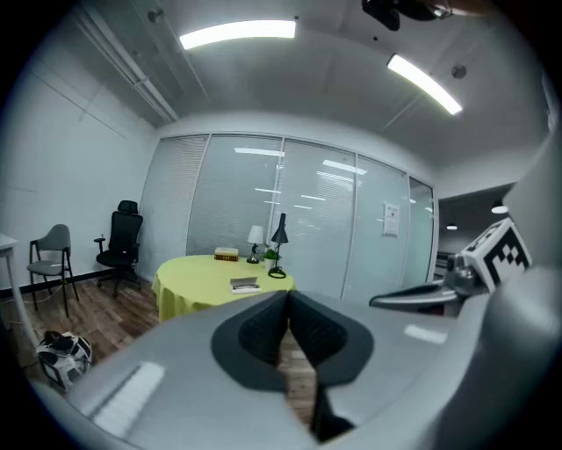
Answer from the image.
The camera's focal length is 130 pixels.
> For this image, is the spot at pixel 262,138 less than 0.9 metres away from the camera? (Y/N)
N.
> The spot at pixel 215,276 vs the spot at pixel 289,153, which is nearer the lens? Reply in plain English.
The spot at pixel 215,276 and the spot at pixel 289,153 differ in depth, and the closer of them is the spot at pixel 215,276.
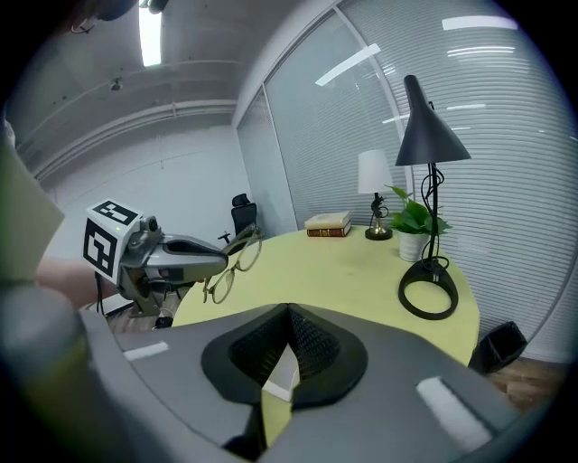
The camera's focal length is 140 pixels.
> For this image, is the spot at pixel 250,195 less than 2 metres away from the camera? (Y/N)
N.
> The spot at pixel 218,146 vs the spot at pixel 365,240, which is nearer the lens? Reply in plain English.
The spot at pixel 218,146 and the spot at pixel 365,240 differ in depth, and the closer of them is the spot at pixel 365,240.
